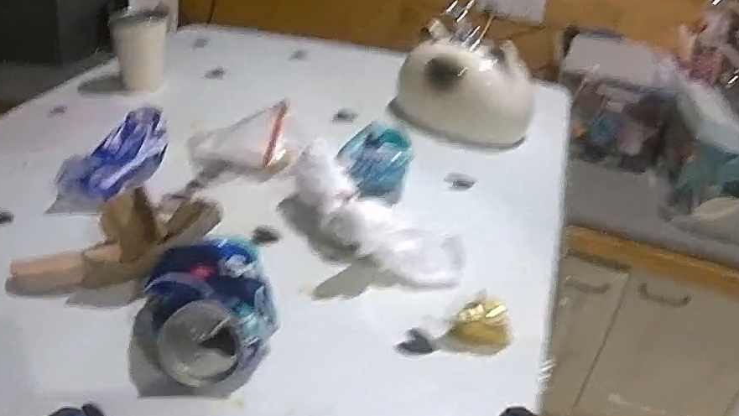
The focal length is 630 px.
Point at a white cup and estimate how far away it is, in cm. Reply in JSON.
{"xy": [139, 50], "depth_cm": 77.5}
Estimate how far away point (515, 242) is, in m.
0.53
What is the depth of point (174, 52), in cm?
97.5
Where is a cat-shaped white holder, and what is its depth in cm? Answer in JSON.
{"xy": [465, 91], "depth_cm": 66.9}
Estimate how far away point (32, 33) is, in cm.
153.7
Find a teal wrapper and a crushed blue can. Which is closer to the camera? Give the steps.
Teal wrapper: pixel (377, 156), depth ~ 56.1 cm
Crushed blue can: pixel (209, 303), depth ~ 36.8 cm
Comparison: 36.8 < 56.1
Answer: crushed blue can
